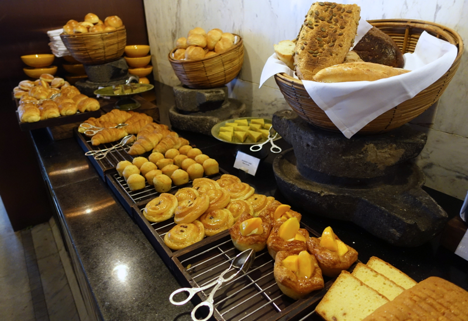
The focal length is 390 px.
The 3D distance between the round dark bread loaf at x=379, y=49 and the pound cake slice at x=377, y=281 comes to 45.6 cm.
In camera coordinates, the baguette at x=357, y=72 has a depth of 67.7 cm.
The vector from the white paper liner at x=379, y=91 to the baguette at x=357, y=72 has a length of 5.6 cm.
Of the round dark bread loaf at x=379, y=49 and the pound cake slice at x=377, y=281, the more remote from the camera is the round dark bread loaf.
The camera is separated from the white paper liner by 64.7 cm.
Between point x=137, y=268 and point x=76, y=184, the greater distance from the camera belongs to point x=76, y=184.
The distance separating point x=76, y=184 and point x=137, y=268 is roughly 42.9 cm.
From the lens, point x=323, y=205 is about 82.3 cm away.
